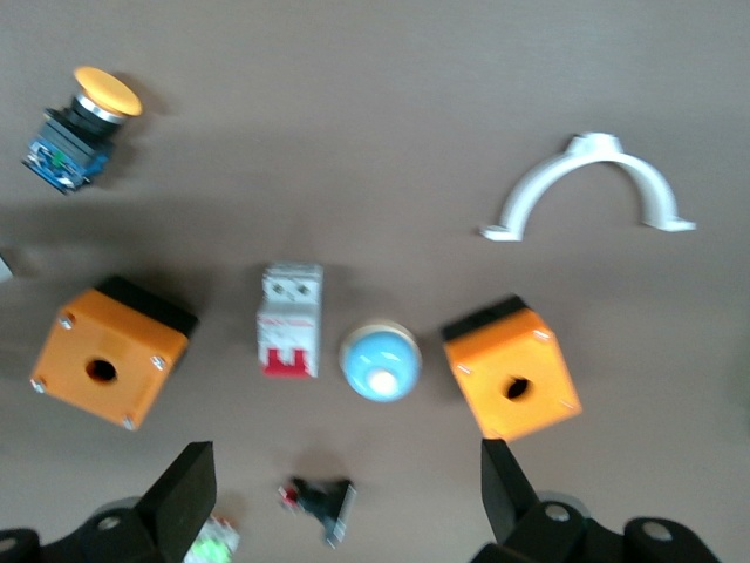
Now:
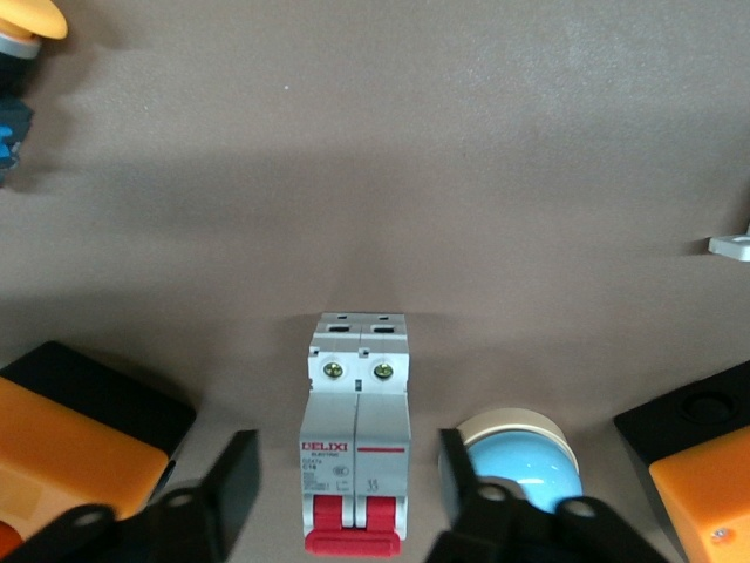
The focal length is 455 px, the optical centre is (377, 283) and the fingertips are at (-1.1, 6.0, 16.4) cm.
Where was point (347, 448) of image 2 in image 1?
[283, 323]
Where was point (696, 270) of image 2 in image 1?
[474, 244]
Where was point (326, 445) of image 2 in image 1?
[272, 320]
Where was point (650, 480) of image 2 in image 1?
[444, 350]
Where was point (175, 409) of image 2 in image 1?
[188, 316]
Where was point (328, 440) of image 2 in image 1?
[273, 318]
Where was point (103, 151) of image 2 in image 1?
[153, 168]
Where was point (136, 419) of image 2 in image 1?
[168, 318]
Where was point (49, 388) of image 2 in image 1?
[122, 298]
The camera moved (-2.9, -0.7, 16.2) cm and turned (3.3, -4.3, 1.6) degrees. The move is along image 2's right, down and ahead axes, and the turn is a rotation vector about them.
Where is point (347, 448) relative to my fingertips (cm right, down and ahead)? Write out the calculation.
Match in image 1: (283, 323)
Lens distortion: small
With the camera's turn undone = (283, 323) rotated by (-3.3, 4.3, -1.6) degrees = (319, 351)
Shift in y = 351 - 448 = -97 px
Pixels from centre = 351 - 283 = 68 px
Depth = (focal length · move down - pixels from centre · move ahead) / shift = (455 · (-0.7) - 68 · 16.2) / (-97) = (-318.5 - 1101.6) / (-97) = -1420.1 / (-97) = 14.6 cm
Right of the camera = (x - centre x) · depth / focal length = (347 - 377) · 14.6 / 455 = -1.0 cm
Down from the camera = (y - centre y) · depth / focal length = (448 - 283) · 14.6 / 455 = 5.3 cm
From the fingertips = (right, down, depth) - fingertips = (-1.0, 5.3, 14.6) - (-1.1, 6.0, 16.4) = (0.1, -0.7, -1.8) cm
Would closing now pinch that exact spot? yes
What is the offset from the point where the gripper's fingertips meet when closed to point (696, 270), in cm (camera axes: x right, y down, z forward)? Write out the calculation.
Match in image 1: (474, 244)
Lens distortion: small
With the camera's turn undone = (474, 244) rotated by (-3.3, 4.3, -1.6) degrees = (509, 267)
Shift in x = 509 - 696 = -187 px
Pixels from centre = 509 - 377 = 132 px
Depth = (focal length · move right - pixels from centre · move ahead) / shift = (455 · (-2.9) - 132 · 16.2) / (-187) = (-1319.5 - 2138.4) / (-187) = -3457.9 / (-187) = 18.5 cm
Right of the camera = (x - centre x) · depth / focal length = (696 - 377) · 18.5 / 455 = 13.0 cm
Down from the camera = (y - centre y) · depth / focal length = (270 - 283) · 18.5 / 455 = -0.5 cm
From the fingertips = (right, down, depth) - fingertips = (13.0, -0.5, 18.5) - (-1.1, 6.0, 16.4) = (14.1, -6.5, 2.1) cm
Would closing now pinch that exact spot? no
